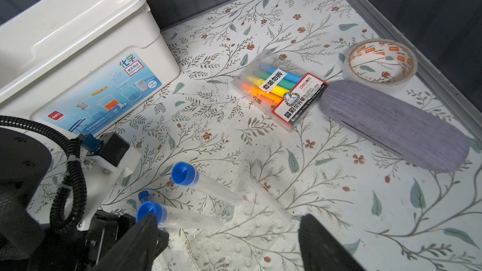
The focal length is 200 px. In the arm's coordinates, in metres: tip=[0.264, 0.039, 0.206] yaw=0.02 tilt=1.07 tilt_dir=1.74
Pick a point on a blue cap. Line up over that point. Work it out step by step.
Blue cap: at (184, 173)
Where the gripper would land: (267, 240)
Offset right in the image ≈ -0.039 m
Offset up in the image ≈ 0.035 m
Image right, in the arm's axes = (cos(yaw), sin(yaw)) = (cos(0.02), sin(0.02)) = (1.000, 0.020)
Image up, in the arm's axes = (-sin(yaw), cos(yaw)) = (-0.020, 1.000)
Move = offset right · image right + offset up · image up = -0.039 · (1.000, 0.020) + 0.035 · (-0.020, 1.000) = (-0.040, 0.034) m
New position = tip + move = (0.264, 0.039) + (-0.040, 0.034) = (0.224, 0.073) m
Distance to move = √((-0.040)² + 0.034²) = 0.052 m
Lined up before the move (within 0.02 m)? 0.052 ≥ 0.02, so no
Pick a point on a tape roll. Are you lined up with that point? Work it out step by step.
Tape roll: at (381, 63)
Where the gripper would land: (267, 240)
Offset right in the image ≈ 0.212 m
Offset up in the image ≈ 0.226 m
Image right, in the arm's axes = (cos(yaw), sin(yaw)) = (cos(0.02), sin(0.02)) = (1.000, 0.020)
Image up, in the arm's axes = (-sin(yaw), cos(yaw)) = (-0.020, 1.000)
Move = offset right · image right + offset up · image up = 0.212 · (1.000, 0.020) + 0.226 · (-0.020, 1.000) = (0.207, 0.230) m
New position = tip + move = (0.264, 0.039) + (0.207, 0.230) = (0.471, 0.269) m
Distance to move = √(0.207² + 0.230²) = 0.309 m
Lined up (within 0.02 m)? 0.309 ≥ 0.02, so no
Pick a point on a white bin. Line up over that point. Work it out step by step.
White bin: at (80, 52)
Where the gripper would land: (267, 240)
Offset right in the image ≈ -0.226 m
Offset up in the image ≈ 0.217 m
Image right, in the arm's axes = (cos(yaw), sin(yaw)) = (cos(0.02), sin(0.02)) = (1.000, 0.020)
Image up, in the arm's axes = (-sin(yaw), cos(yaw)) = (-0.020, 1.000)
Move = offset right · image right + offset up · image up = -0.226 · (1.000, 0.020) + 0.217 · (-0.020, 1.000) = (-0.230, 0.212) m
New position = tip + move = (0.264, 0.039) + (-0.230, 0.212) = (0.034, 0.251) m
Distance to move = √((-0.230)² + 0.212²) = 0.313 m
Lined up before the move (within 0.02 m)? 0.313 ≥ 0.02, so no
